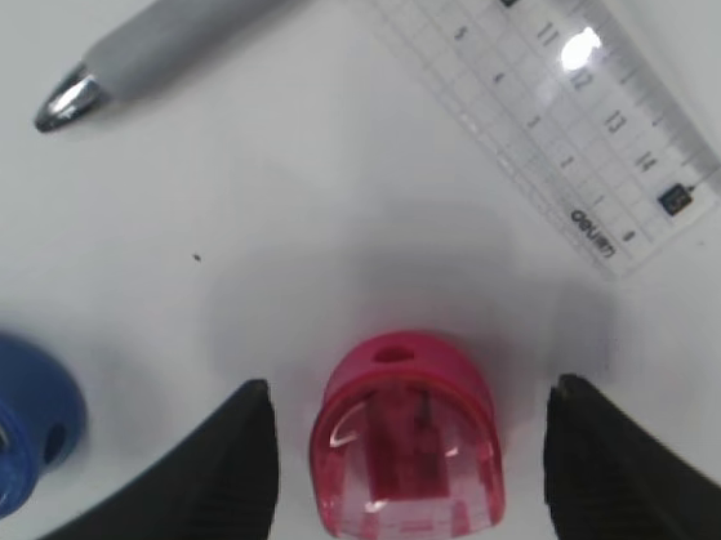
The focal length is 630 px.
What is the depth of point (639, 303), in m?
0.13
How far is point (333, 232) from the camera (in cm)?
12.4
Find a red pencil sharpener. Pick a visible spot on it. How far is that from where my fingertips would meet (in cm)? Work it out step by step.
Where the fingertips would meet: pixel (408, 396), depth ≈ 12.1 cm
Red pencil sharpener: pixel (405, 443), depth ≈ 12.0 cm
Forward = object depth - fingertip depth = 12.0 - 12.1 = -0.1 cm
Right of the fingertips ≈ -0.1 cm
Down from the fingertips ≈ 0.9 cm
Total distance = √(forward² + right² + down²) = √((-0.1)² + (-0.1)² + 0.9²) = 0.9 cm
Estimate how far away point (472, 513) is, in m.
0.12
